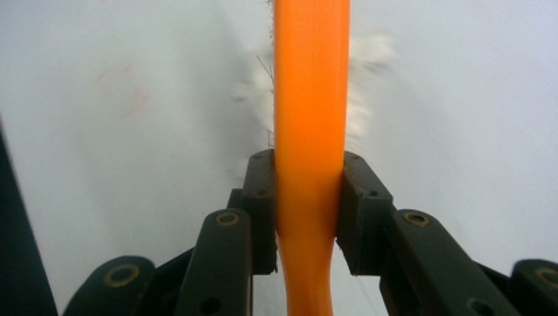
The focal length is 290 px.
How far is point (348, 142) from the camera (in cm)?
22.5
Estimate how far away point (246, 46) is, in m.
0.244
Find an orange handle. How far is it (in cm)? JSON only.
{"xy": [311, 20], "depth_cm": 7.9}
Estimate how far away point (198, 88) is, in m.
0.236
